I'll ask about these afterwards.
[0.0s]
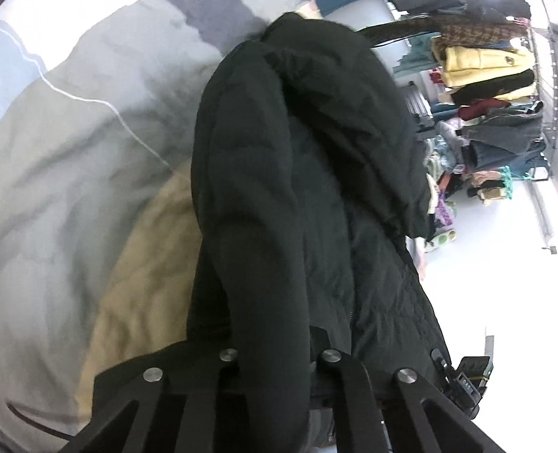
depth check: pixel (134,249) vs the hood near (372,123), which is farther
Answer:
The hood near (372,123)
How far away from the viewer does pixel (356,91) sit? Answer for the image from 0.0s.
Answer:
26.1 cm
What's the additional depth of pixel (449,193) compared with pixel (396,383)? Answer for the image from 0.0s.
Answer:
201.0 cm
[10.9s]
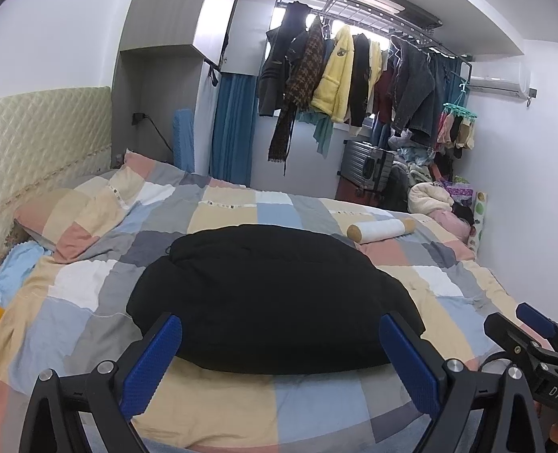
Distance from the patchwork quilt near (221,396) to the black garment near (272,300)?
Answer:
18.3 cm
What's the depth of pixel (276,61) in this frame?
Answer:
147.3 cm
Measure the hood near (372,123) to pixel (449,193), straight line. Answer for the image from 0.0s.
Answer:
242.5 cm
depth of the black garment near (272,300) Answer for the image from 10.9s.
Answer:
36.2 cm
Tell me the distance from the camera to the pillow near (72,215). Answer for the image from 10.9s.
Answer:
59.1 cm
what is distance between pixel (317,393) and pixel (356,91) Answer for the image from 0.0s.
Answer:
30.5 cm
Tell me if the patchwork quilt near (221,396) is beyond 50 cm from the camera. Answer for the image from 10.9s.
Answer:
No
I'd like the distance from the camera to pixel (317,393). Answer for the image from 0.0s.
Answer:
6.7 cm
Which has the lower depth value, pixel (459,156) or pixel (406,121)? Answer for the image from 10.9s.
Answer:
Pixel (406,121)
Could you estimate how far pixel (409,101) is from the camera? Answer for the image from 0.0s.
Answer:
179.7 cm
